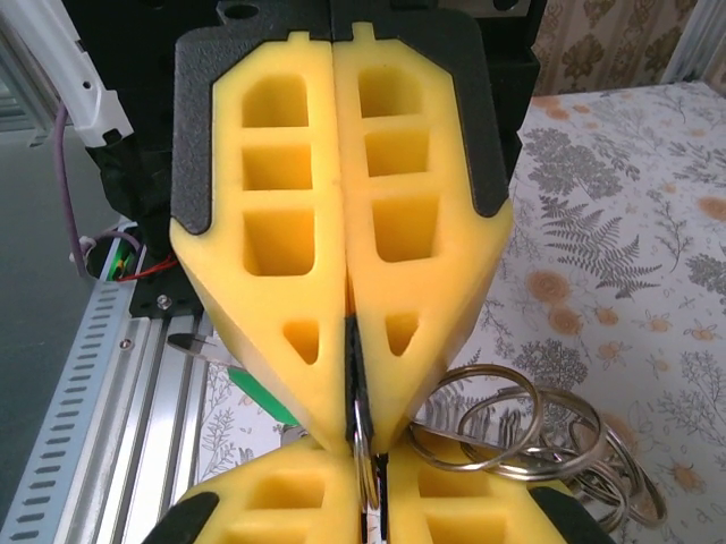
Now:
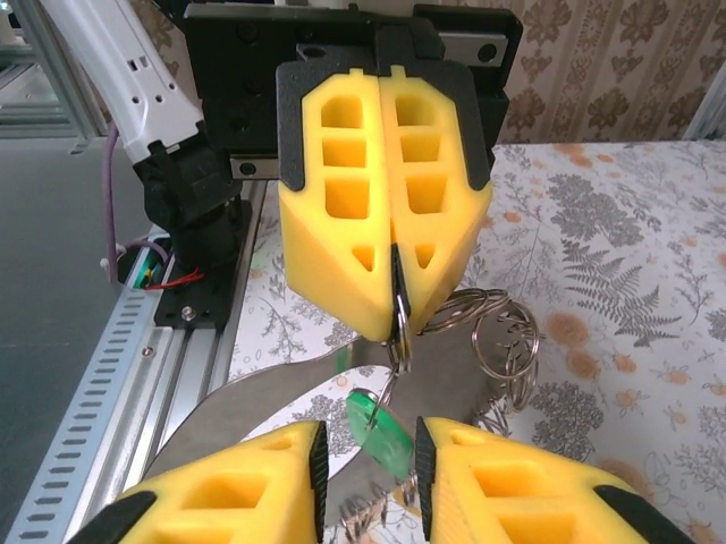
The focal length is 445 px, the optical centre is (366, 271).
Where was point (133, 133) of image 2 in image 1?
[85, 119]
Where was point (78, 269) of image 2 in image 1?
[48, 266]
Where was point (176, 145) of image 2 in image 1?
[131, 133]
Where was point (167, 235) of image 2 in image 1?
[135, 223]
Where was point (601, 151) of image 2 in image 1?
[577, 102]
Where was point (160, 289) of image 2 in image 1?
[134, 279]
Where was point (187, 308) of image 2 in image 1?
[162, 297]
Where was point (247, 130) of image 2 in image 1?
moved
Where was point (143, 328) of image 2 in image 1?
[119, 320]
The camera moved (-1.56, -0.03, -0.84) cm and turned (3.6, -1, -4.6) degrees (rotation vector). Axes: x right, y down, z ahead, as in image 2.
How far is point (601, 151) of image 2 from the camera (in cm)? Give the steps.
In image 1: (577, 102)
Lens distortion: small
With the camera's turn undone = (577, 102) rotated by (-3.6, 1, 4.6) degrees = (594, 149)
Parallax in x = 594 - 601 = -7 px, too small to triangulate
Depth ~ 66.7 cm
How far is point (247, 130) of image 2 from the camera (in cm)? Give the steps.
In image 1: it moved, so can't triangulate
Depth ~ 14.7 cm
